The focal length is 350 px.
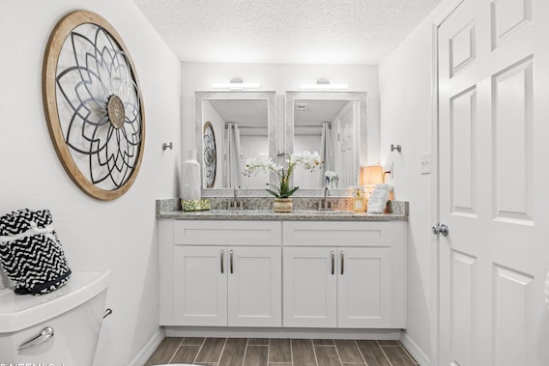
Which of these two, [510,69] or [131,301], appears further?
[131,301]

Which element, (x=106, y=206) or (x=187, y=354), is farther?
(x=187, y=354)

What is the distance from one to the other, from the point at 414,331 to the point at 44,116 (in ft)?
8.04

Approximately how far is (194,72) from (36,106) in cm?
201

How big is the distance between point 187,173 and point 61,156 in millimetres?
1558

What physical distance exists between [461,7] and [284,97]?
1622 mm

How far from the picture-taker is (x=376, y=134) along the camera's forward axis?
10.4ft

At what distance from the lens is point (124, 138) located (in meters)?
1.93

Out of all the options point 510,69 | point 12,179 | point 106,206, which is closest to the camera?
point 12,179

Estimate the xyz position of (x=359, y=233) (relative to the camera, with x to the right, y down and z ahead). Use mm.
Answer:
(619, 367, 2558)

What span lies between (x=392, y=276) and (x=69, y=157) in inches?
85.7

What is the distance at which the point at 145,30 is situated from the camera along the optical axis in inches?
90.9

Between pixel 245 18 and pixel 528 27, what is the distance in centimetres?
159

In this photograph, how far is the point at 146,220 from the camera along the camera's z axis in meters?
2.35

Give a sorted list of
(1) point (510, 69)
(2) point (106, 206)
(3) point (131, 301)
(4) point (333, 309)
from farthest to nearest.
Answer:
(4) point (333, 309) → (3) point (131, 301) → (2) point (106, 206) → (1) point (510, 69)

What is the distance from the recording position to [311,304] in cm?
255

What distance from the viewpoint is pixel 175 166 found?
297 centimetres

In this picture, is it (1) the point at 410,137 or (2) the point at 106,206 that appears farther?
(1) the point at 410,137

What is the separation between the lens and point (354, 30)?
2.46 metres

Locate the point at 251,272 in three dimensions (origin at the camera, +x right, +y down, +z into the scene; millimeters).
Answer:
(-165, 657, 2573)

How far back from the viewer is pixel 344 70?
3166mm

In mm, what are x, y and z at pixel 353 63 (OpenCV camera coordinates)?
(705, -1072, 3123)

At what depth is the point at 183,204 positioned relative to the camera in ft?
9.51
